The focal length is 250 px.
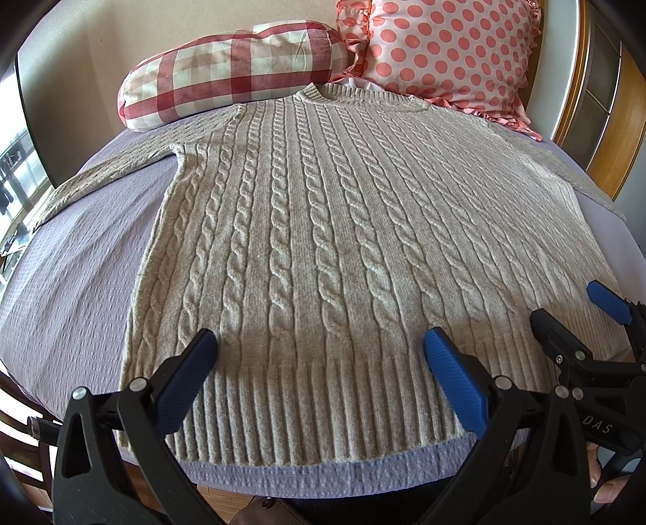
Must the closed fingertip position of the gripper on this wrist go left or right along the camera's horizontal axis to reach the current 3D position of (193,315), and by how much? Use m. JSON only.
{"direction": "left", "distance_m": 0.068}

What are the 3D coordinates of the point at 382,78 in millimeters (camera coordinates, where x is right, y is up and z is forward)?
(110, 334, 345)

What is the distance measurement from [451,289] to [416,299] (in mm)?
25

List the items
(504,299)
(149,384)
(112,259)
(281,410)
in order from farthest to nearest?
(112,259) > (504,299) > (281,410) > (149,384)

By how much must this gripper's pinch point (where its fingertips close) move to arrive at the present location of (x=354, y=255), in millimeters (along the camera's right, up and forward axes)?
(19, 40, 13)

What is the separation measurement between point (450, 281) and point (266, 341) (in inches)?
4.23

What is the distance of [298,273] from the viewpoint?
13.7cm

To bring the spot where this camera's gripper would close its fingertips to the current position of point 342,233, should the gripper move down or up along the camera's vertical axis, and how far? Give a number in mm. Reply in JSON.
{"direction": "up", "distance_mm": 54}

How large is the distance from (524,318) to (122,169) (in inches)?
17.02

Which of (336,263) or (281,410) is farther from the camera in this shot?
(336,263)

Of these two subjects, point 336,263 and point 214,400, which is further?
point 336,263

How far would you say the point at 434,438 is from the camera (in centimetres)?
8.2

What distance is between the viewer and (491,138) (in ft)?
0.95

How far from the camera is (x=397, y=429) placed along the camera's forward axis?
0.09 meters

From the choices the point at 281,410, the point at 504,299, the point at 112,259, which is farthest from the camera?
the point at 112,259

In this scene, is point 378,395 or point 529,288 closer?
point 378,395

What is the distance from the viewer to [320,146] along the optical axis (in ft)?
0.75

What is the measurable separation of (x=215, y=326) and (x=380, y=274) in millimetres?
93

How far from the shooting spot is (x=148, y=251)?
0.14 m

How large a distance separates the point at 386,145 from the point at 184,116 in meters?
0.36

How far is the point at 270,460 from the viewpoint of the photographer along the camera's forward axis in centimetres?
7.8

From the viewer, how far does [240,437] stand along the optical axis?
0.274ft

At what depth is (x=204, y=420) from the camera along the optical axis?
0.285ft

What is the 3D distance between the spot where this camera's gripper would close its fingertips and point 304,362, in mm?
27

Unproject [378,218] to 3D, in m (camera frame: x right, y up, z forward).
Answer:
(0.039, 0.031, 0.164)

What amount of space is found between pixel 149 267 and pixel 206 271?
4.2 cm

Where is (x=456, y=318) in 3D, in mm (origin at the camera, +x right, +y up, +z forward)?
(73, -29, 118)
